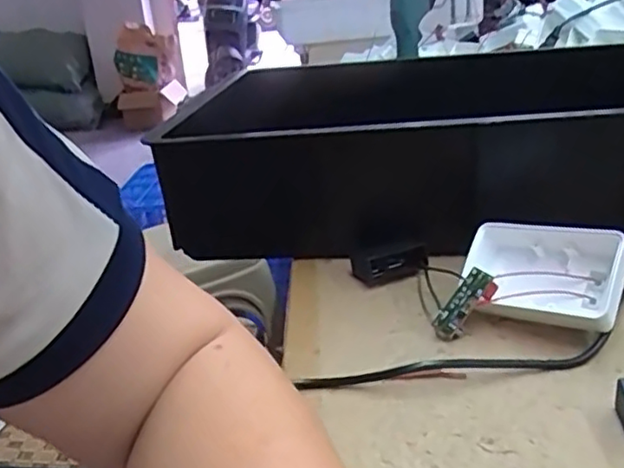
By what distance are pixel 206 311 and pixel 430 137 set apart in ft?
0.848

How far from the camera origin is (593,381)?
349 mm

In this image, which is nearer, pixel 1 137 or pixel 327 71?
pixel 1 137

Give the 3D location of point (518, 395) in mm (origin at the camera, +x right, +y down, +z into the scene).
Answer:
(108, 84, 345)

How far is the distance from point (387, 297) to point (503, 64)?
40.9cm

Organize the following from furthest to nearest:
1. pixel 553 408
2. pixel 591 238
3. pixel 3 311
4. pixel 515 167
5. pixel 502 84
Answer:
pixel 502 84 → pixel 515 167 → pixel 591 238 → pixel 553 408 → pixel 3 311

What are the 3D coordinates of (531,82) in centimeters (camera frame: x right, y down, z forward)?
(23.8, -16.4, 71.6)

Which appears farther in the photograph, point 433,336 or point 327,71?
point 327,71

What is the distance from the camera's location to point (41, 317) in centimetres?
21.3

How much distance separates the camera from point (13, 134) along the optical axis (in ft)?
0.697

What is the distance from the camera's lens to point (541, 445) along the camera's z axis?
30.9 cm

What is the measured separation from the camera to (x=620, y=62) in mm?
734

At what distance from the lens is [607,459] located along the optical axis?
0.974ft

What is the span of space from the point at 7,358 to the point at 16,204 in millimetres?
50

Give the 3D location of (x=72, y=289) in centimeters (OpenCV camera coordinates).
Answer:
(-7.9, 1.8, 21.8)

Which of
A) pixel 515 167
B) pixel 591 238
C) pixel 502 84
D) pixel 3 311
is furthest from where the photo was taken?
pixel 502 84

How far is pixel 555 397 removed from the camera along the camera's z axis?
1.116 ft

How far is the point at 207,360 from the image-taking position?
0.244 m

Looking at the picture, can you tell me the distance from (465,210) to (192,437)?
31.9cm

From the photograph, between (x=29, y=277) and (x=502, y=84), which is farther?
(x=502, y=84)

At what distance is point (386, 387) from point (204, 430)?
0.161 m

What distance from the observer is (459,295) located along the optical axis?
402 mm

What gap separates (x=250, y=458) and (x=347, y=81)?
61.0 cm
